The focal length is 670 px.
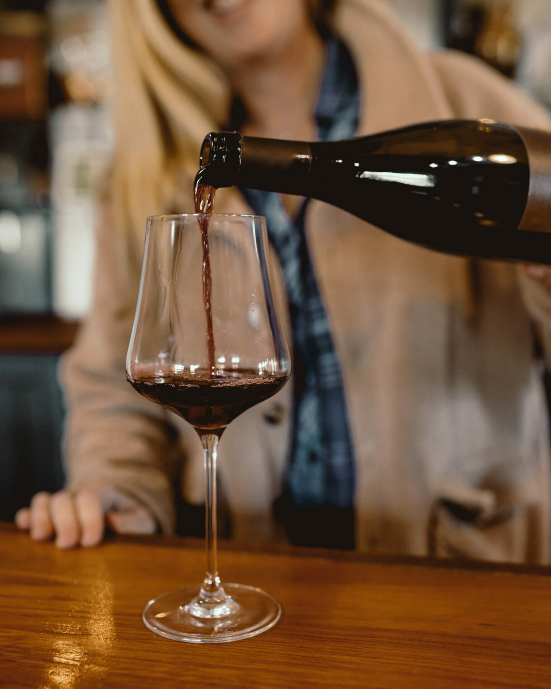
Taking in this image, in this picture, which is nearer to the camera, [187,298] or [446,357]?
[187,298]

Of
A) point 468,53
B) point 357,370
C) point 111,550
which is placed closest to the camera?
point 111,550

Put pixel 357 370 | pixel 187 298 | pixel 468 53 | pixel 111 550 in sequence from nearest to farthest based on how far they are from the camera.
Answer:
pixel 187 298, pixel 111 550, pixel 357 370, pixel 468 53

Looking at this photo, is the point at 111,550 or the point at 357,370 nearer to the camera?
the point at 111,550

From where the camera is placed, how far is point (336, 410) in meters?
0.98

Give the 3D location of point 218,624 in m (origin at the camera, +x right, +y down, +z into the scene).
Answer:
(-0.04, 0.20, 0.49)

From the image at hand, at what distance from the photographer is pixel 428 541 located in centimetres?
97

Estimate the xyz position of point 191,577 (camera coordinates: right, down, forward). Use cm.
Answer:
(-7, 20, 59)

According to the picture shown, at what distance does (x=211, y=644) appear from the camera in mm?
459

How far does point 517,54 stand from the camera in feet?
6.77

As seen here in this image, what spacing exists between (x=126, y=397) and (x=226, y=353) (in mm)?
531

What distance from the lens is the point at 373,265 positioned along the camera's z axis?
3.22ft

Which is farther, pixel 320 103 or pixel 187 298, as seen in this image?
pixel 320 103

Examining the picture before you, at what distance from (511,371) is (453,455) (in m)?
0.15

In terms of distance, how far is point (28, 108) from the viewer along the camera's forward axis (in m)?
2.55

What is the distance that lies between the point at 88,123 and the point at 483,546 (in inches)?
88.0

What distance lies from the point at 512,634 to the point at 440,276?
0.59 m

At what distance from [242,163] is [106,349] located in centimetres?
62

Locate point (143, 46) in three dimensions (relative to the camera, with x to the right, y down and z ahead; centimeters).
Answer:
(-21, -47, 107)

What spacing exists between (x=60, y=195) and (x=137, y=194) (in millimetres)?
1718

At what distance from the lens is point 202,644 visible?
1.51ft

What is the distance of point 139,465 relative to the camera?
3.03 feet

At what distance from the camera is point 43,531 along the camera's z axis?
0.68 metres
